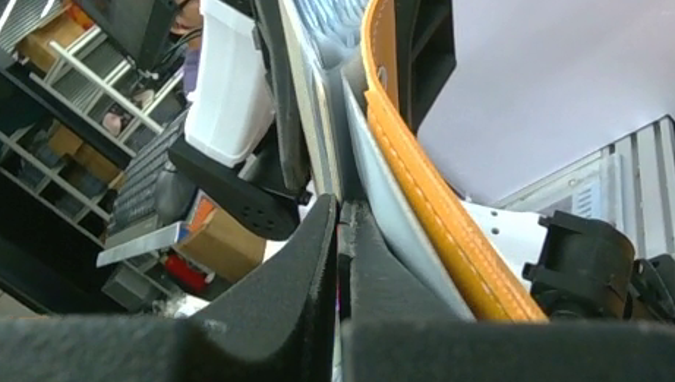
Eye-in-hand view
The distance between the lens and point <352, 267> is 10.2 cm.
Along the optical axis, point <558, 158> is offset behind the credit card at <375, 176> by 67.1 cm.
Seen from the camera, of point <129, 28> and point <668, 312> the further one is point <129, 28>.
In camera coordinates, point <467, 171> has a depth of 85.6 cm.
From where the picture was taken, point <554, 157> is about 79.4 cm away.
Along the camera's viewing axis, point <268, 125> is 49.0 cm out.
